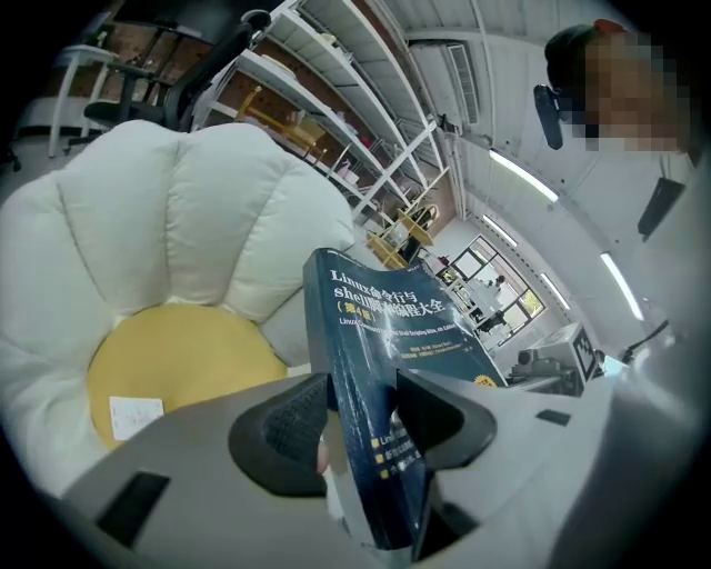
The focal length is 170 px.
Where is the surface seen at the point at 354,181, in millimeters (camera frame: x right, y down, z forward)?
(-38, -1281, 1831)

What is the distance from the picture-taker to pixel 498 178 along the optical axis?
2421 millimetres

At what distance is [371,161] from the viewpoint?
1.717m

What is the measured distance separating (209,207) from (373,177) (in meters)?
2.831

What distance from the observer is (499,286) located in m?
3.579

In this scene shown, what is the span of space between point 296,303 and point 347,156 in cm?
245.6

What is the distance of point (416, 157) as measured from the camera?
2.559m

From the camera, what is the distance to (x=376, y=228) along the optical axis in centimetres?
355.3

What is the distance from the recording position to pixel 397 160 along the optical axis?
5.980 feet

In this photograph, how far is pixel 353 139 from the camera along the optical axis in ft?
4.529

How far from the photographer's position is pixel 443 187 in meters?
3.671

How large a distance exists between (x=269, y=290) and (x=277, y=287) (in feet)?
0.064

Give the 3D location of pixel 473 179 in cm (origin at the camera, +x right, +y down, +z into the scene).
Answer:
(281.3, -262.9, 317.8)

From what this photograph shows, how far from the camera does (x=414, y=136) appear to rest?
1.988 metres

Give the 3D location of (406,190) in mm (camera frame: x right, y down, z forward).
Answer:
(877, -1772, 2753)

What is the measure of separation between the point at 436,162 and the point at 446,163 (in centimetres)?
122.1
